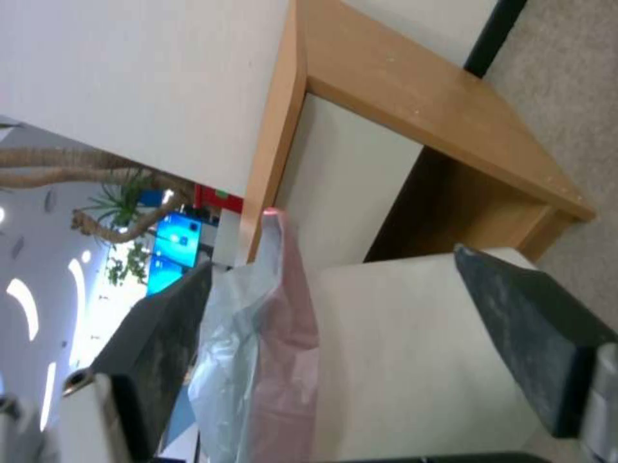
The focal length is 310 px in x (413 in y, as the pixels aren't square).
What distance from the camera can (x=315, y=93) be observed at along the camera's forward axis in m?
0.329

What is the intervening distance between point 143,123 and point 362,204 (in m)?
0.571

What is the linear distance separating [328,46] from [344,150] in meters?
0.108

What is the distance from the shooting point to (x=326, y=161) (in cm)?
37.7

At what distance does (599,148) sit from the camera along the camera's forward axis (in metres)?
0.460

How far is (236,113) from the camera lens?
0.719 metres

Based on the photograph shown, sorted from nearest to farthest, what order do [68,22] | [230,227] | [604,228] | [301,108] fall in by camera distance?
[301,108]
[604,228]
[68,22]
[230,227]

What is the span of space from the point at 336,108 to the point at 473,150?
18.3cm

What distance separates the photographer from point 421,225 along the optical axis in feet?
2.289

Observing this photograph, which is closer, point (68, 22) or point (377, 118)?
point (377, 118)

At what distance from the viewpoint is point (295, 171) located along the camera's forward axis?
379 millimetres

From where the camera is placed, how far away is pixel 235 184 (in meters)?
0.816

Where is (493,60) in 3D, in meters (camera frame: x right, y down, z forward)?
(0.407, -0.287, 0.687)

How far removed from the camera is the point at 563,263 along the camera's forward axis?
0.473 m

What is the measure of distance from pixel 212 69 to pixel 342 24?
1.039 ft

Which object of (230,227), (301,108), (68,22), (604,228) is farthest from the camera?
(230,227)

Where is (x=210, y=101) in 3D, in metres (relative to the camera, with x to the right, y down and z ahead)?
(-0.222, -0.223, 0.704)

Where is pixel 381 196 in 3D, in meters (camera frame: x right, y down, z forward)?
(0.095, -0.036, 0.412)

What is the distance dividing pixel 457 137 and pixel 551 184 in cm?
17.1

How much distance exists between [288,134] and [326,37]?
0.149 meters

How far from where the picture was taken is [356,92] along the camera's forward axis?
34.3 cm

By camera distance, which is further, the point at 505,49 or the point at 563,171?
the point at 505,49

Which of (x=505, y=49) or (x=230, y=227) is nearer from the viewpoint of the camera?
(x=505, y=49)
